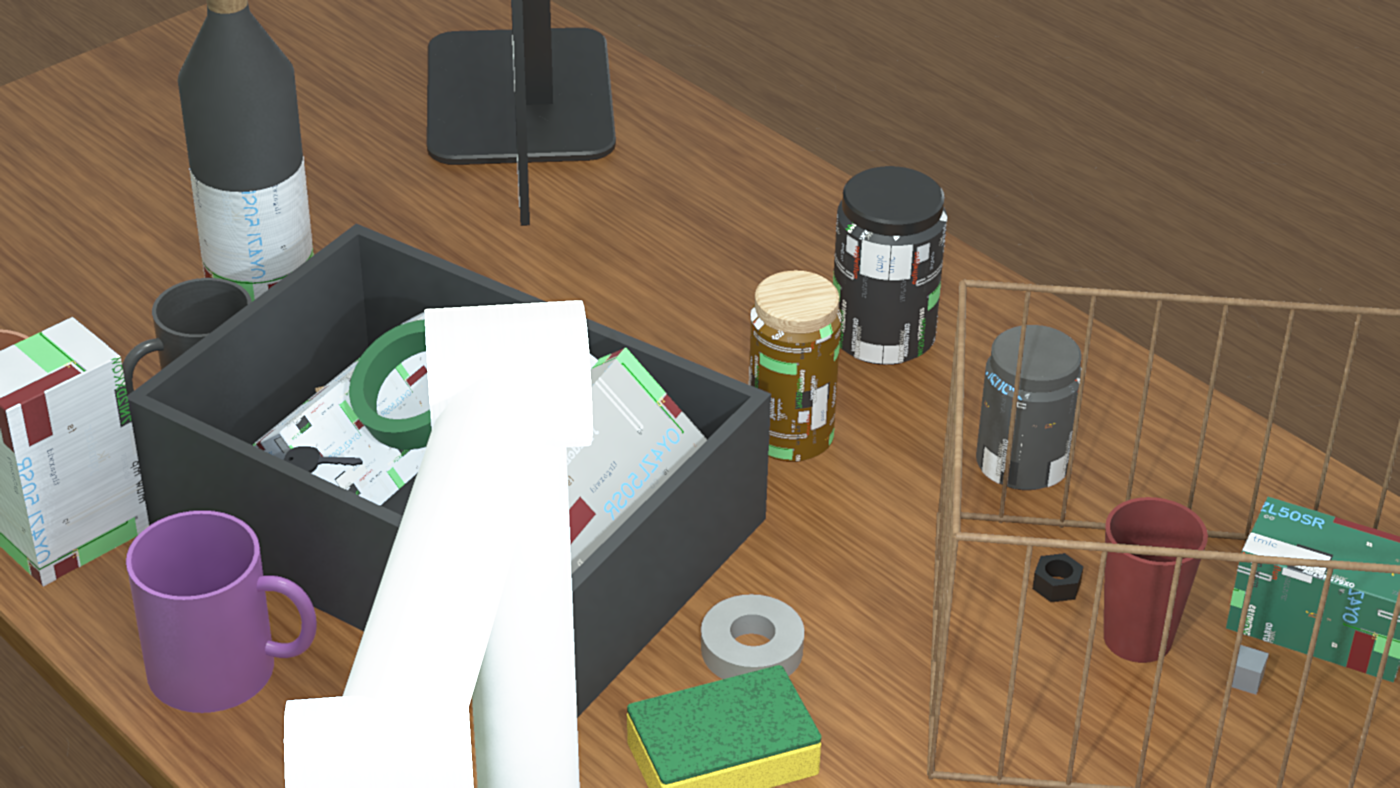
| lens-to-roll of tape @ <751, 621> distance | 1.8 m. |
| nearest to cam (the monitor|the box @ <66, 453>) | The box. |
